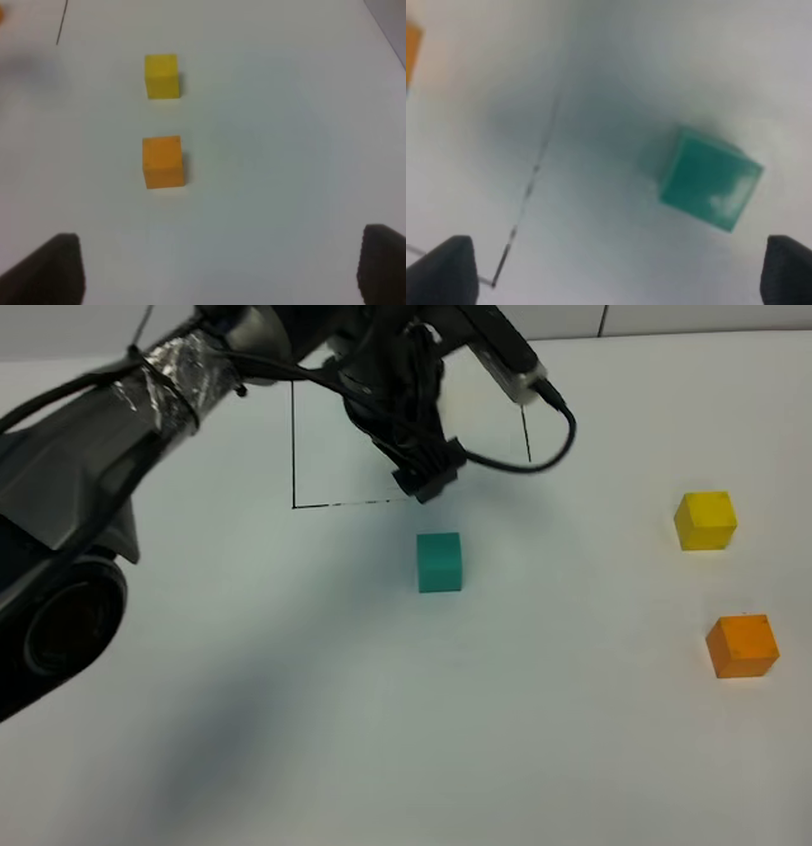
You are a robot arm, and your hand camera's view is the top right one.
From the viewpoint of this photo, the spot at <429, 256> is 3.3 inches away.
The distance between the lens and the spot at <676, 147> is 9.1 inches.
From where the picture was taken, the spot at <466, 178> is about 10.7 inches away.
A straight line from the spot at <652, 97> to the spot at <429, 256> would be 6.9 inches long.
